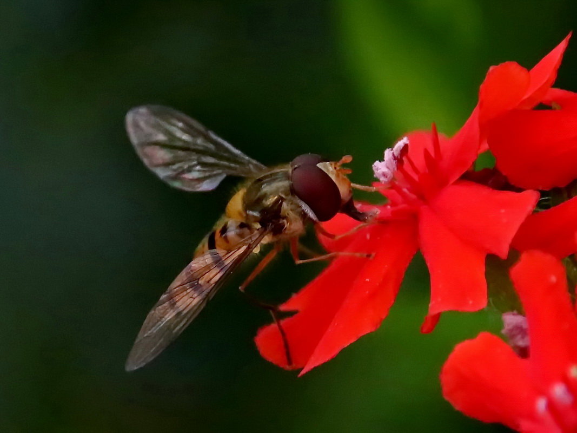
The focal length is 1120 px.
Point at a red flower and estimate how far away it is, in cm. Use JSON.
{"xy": [394, 244], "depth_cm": 4.5}
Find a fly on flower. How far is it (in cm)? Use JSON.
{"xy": [241, 221], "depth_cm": 5.2}
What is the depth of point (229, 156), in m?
0.06
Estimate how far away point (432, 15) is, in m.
0.07
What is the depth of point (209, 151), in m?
0.06
